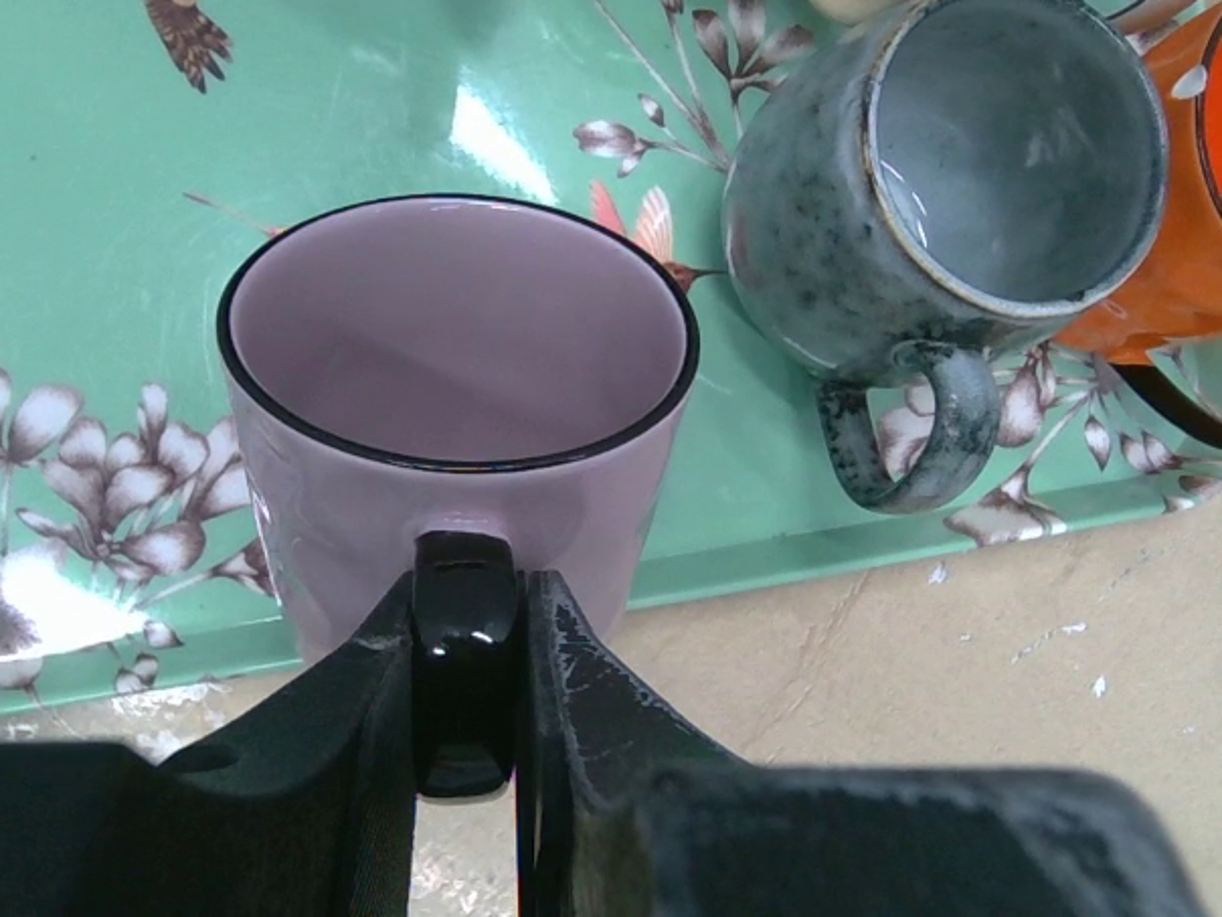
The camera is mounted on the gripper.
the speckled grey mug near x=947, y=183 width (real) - 8.9 centimetres.
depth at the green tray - 24.2 centimetres.
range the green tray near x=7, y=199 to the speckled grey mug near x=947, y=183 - 27.6 centimetres.
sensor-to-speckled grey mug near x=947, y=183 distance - 26.5 centimetres.
